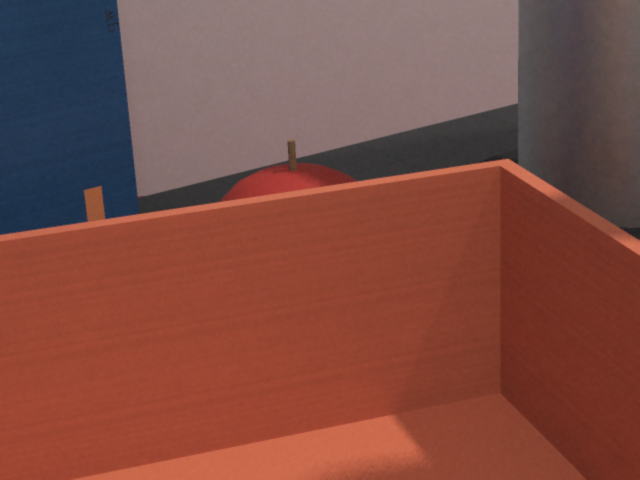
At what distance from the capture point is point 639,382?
0.309 meters

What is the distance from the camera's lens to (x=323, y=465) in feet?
1.176

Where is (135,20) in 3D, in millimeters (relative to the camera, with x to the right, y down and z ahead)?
(-445, -529, 3134)

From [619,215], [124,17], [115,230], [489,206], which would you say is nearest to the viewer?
[115,230]

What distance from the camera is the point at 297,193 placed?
353 millimetres

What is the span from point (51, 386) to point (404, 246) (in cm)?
10.4

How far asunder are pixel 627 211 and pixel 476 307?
77 millimetres

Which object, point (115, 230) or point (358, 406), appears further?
point (358, 406)

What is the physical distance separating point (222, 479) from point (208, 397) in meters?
0.023

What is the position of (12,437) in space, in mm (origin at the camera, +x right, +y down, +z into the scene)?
(-82, 53, 349)

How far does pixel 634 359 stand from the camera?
0.310 m

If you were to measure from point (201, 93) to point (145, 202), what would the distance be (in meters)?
2.644

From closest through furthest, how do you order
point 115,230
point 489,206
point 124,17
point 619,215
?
point 115,230, point 489,206, point 619,215, point 124,17

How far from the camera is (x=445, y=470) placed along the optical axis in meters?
0.353

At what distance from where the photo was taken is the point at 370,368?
1.233 feet

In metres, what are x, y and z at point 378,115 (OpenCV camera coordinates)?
(0.145, -0.308, 3.214)

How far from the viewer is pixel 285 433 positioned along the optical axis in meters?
0.374

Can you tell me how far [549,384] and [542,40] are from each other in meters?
0.125

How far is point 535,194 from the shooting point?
0.348 m

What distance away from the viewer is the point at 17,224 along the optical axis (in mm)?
358

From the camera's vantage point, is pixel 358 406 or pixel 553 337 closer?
pixel 553 337

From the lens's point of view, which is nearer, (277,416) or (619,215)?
(277,416)

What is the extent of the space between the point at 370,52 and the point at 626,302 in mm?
2888
